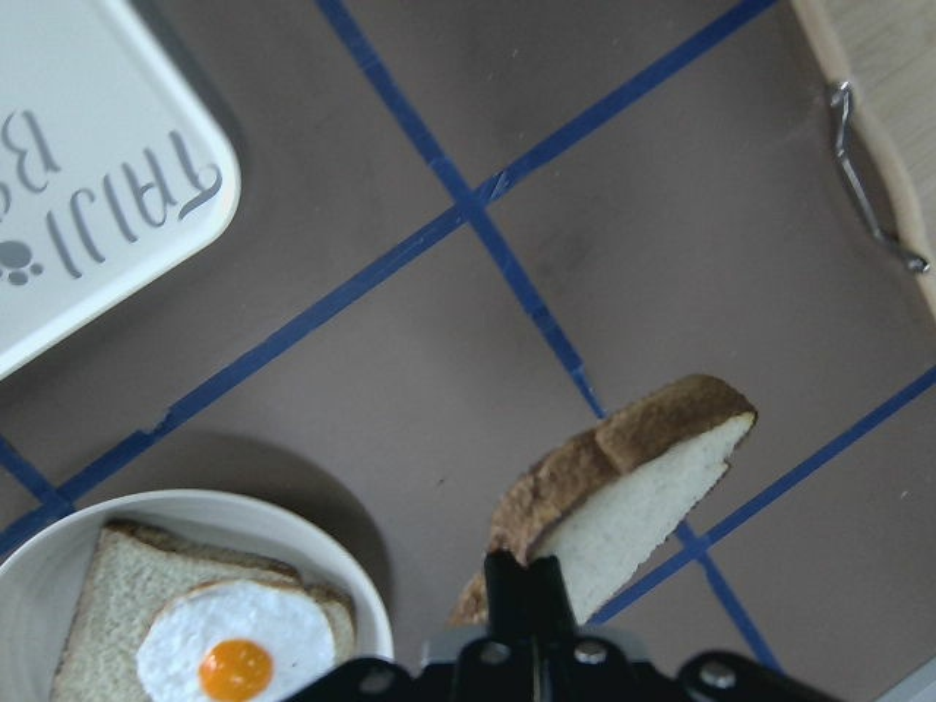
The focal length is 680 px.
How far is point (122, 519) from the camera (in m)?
0.323
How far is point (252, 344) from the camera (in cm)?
32.3
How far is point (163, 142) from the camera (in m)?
0.294
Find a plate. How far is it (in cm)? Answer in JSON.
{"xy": [44, 576], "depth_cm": 32.7}
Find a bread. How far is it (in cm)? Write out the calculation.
Location: (606, 496)
Endpoints: (550, 554), (710, 378)
Size in the image = sqrt((710 - 550)^2 + (554 - 378)^2) = 238 px
Physical size: about 5.7 cm
Depth = focal length * physical size / size in the image = 680 * 5.7 / 238 = 16.3 cm
